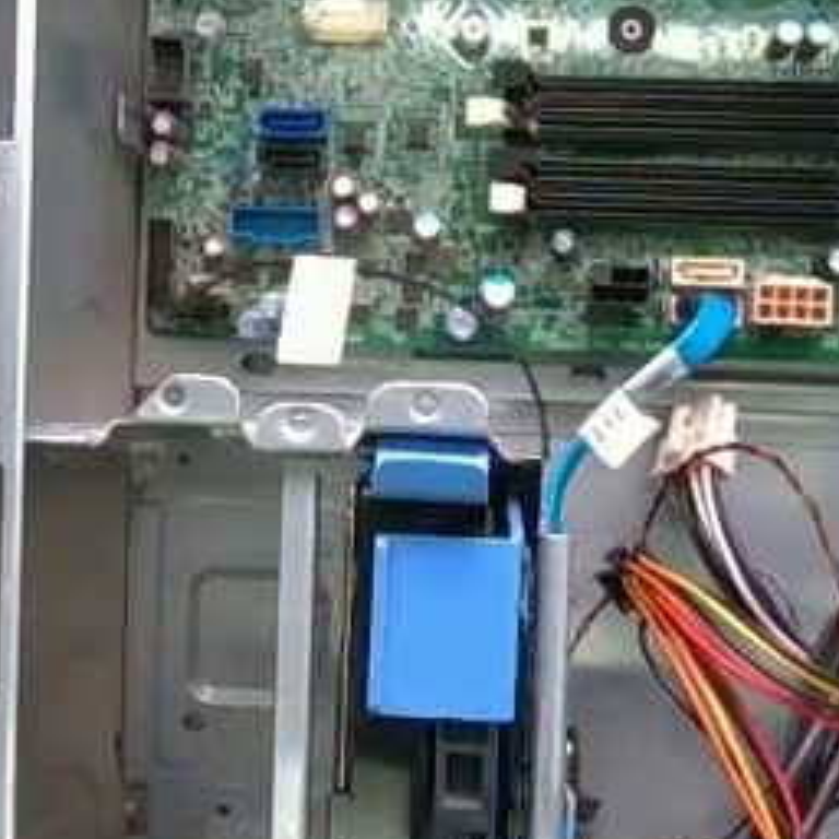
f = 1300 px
the light-blue square plastic latch near 444,594 width (real) - 2.1cm.
the light-blue square plastic latch near 444,594 camera depth - 18.5cm.
